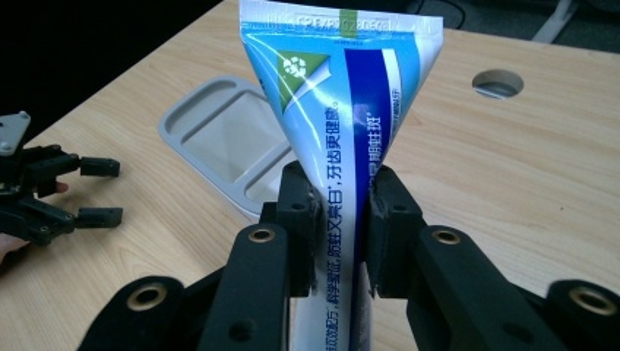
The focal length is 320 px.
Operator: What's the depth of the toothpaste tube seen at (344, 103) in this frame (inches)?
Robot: 3.3 in.
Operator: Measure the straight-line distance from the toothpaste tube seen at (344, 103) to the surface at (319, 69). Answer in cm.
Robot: 1.1 cm.
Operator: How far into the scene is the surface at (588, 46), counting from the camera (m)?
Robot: 1.219 m.
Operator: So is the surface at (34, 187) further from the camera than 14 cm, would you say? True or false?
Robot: True.
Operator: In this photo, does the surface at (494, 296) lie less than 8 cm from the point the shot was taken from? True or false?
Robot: True.
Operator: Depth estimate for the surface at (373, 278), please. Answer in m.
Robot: 0.084 m.
